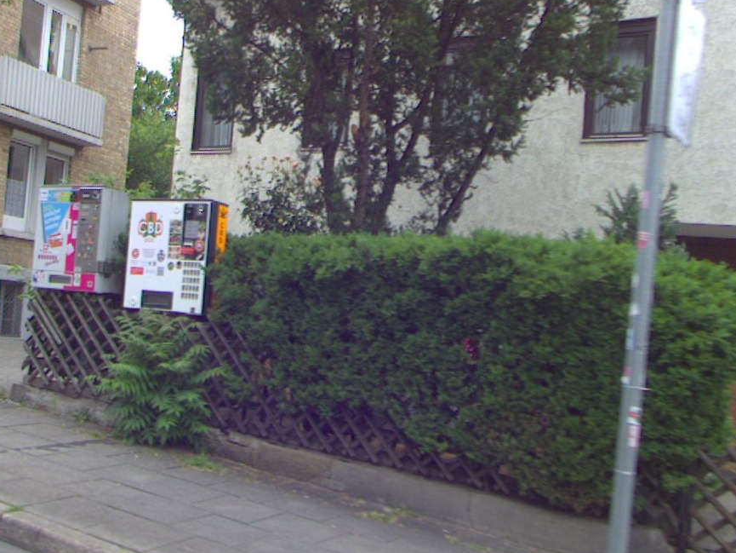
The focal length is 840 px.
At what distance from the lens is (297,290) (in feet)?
22.8

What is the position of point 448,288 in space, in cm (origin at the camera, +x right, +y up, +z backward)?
(58, -9, -623)

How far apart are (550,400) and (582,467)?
0.48 m

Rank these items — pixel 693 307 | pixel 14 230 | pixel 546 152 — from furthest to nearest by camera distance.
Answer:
pixel 14 230, pixel 546 152, pixel 693 307

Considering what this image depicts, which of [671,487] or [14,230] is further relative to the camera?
[14,230]

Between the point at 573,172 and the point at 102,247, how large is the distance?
21.6 ft

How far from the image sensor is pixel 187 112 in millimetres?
14651

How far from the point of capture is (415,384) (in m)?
6.41

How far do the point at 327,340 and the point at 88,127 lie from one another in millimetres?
14077

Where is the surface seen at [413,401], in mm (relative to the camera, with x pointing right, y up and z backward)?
(335, -923, -6451)

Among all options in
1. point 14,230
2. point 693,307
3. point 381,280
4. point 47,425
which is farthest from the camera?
point 14,230

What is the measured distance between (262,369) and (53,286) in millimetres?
2697

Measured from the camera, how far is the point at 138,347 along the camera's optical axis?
7.48 meters

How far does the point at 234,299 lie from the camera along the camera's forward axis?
7113 mm

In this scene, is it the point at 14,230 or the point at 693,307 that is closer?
the point at 693,307

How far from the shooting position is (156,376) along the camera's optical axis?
24.2ft

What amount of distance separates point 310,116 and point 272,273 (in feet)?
11.5

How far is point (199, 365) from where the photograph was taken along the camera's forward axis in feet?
24.6

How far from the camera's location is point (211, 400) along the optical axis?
749cm

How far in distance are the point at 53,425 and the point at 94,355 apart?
0.85 m

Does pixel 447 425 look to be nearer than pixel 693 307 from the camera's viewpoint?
No

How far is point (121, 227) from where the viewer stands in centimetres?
837

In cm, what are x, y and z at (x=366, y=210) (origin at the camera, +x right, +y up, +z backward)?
(-3, 66, -891)
